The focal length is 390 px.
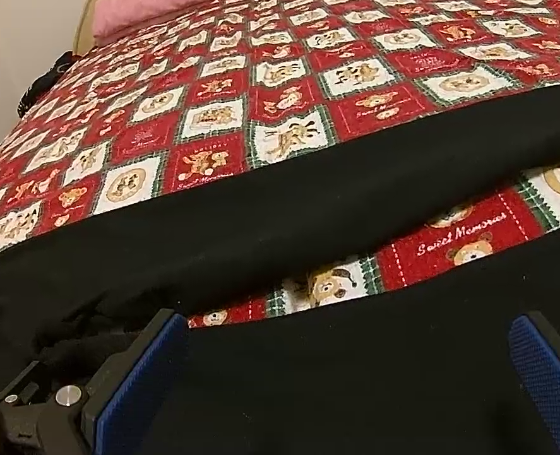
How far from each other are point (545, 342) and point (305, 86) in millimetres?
420

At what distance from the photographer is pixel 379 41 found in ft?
1.62

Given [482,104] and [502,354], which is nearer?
[502,354]

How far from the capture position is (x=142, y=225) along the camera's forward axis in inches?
13.09

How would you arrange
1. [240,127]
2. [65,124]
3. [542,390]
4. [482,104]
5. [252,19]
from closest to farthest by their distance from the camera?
1. [542,390]
2. [482,104]
3. [240,127]
4. [65,124]
5. [252,19]

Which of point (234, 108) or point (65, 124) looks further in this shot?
point (65, 124)

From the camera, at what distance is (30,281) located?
0.32 m

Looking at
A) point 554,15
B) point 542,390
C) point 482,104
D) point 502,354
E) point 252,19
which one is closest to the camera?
point 542,390

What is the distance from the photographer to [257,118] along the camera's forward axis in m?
0.42

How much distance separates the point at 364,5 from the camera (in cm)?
69.3

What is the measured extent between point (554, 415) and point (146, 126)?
1.693 feet

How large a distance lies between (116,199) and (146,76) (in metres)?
0.47

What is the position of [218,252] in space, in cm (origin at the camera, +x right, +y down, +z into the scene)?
(-3.8, 1.5, 24.0)

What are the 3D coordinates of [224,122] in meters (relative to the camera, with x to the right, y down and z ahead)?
(-0.067, -0.119, 0.437)

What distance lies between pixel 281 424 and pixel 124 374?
10.1 centimetres

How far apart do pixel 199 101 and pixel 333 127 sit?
0.745 feet

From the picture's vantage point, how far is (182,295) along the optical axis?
0.24 m

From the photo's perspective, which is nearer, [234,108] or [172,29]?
[234,108]

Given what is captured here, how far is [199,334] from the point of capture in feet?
0.71

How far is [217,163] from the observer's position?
381 millimetres

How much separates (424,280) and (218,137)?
0.29 meters

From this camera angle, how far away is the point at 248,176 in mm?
328

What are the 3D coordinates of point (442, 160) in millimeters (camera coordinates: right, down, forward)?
(101, -42, 226)
